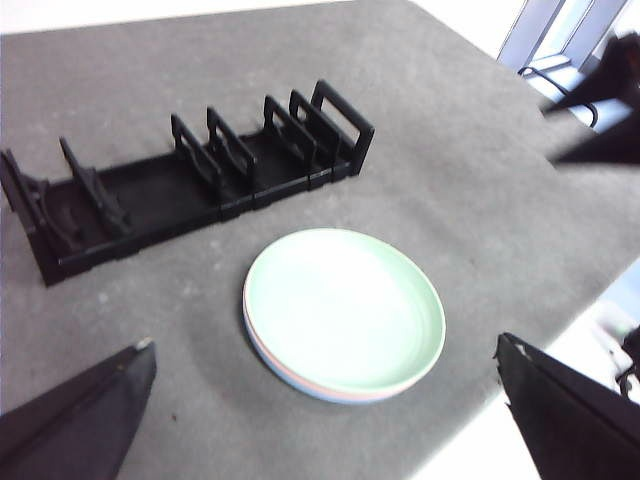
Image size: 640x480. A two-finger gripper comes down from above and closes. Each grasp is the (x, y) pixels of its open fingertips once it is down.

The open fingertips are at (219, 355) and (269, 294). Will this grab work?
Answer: No

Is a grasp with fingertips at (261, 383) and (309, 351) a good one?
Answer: Yes

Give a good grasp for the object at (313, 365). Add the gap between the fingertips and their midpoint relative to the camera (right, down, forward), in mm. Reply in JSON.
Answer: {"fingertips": [[284, 392], [326, 328]], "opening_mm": 81, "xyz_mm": [-21, 115, 442]}

